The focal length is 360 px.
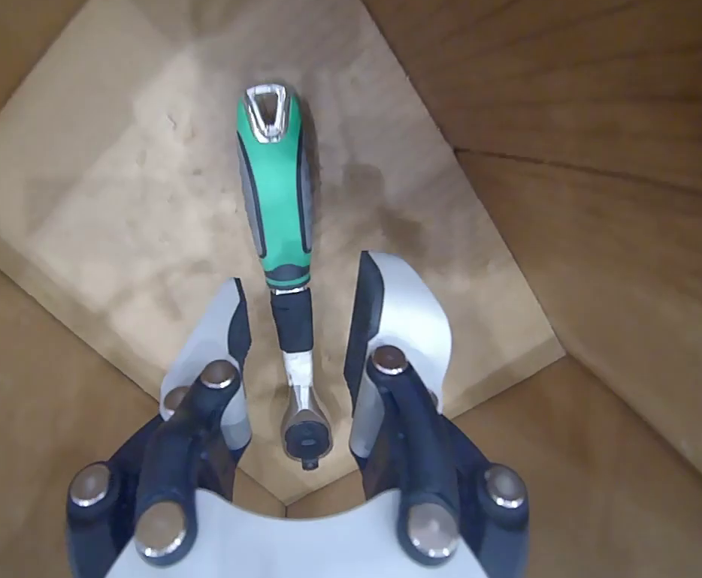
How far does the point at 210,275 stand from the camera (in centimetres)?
19.1

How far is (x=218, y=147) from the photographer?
0.524 ft

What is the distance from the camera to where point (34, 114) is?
14.0cm

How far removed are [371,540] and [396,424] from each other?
0.022 meters

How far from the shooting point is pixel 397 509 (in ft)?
0.231

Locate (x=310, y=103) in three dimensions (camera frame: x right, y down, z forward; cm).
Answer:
(-1.8, -8.2, 15.6)

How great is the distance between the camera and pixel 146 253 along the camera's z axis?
180mm

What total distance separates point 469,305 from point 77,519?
0.648 ft

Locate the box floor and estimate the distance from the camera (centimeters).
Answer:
(92, 183), 15.9 centimeters

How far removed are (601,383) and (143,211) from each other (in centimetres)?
26.6

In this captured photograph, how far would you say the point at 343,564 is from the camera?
0.067 meters

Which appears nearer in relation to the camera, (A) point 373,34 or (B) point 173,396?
(B) point 173,396

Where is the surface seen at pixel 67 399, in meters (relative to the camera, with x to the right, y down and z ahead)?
(-0.144, 0.058, 0.174)

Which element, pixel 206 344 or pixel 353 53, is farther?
pixel 353 53

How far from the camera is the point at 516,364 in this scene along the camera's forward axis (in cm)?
24.3

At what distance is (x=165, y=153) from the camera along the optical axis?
15.8 centimetres

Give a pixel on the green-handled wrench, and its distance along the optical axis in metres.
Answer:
[275, 191], 0.138 metres

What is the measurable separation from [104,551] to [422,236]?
0.172 metres

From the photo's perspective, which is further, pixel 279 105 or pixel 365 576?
pixel 279 105
